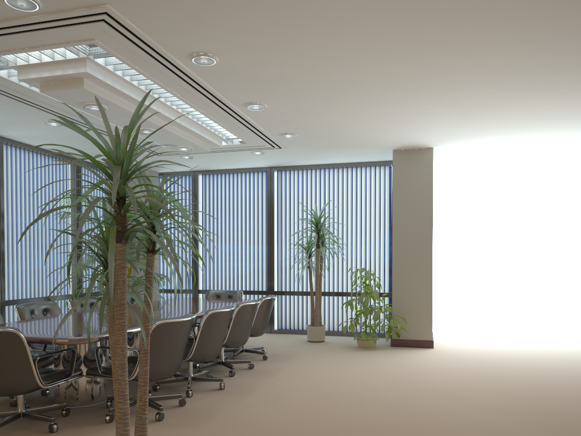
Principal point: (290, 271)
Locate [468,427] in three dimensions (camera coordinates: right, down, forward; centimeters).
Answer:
(143, 125, 401)

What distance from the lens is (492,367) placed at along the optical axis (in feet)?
20.6

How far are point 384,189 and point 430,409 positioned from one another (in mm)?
5040

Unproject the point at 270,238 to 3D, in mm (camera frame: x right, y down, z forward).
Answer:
(-368, -605, 9145)

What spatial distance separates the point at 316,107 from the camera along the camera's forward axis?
18.2 feet

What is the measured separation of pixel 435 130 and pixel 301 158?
249 centimetres

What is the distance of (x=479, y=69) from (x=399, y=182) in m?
3.26

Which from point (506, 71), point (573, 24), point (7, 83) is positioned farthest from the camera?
point (7, 83)

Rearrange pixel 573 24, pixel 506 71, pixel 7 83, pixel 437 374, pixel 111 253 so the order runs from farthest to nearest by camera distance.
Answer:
pixel 437 374
pixel 7 83
pixel 506 71
pixel 573 24
pixel 111 253

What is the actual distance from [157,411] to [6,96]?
3585 mm

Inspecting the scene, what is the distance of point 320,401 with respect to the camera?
4.75 m

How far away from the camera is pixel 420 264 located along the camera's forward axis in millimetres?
7642

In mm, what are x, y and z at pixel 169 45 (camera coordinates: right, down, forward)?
(-958, -1787, 3956)

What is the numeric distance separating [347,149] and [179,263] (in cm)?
410

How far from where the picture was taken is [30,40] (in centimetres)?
387

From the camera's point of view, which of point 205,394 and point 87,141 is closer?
point 205,394

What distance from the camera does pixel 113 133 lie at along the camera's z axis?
21.9ft

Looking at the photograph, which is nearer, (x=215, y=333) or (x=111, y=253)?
(x=111, y=253)

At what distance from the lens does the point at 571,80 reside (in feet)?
15.6

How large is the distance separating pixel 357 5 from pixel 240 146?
4.28 meters

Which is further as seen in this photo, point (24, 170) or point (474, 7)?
point (24, 170)

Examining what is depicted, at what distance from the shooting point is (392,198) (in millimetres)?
7729

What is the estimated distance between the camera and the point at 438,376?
5796 mm
